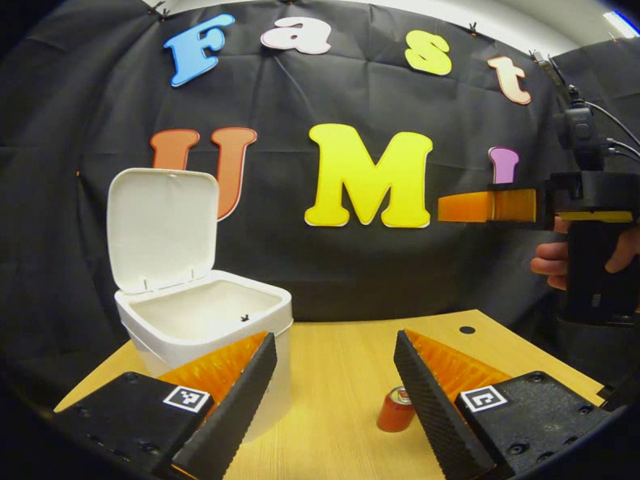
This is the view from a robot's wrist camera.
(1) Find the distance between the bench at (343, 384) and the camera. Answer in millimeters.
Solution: Looks like 467 millimeters.
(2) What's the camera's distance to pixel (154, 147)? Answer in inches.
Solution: 23.7 inches from the camera.
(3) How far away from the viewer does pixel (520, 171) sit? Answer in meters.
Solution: Maybe 0.663 meters.
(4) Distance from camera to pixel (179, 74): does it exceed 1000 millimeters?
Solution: no
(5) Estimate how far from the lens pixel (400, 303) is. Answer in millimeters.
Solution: The depth is 729 millimeters.
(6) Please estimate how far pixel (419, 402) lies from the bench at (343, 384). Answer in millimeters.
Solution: 462 millimeters
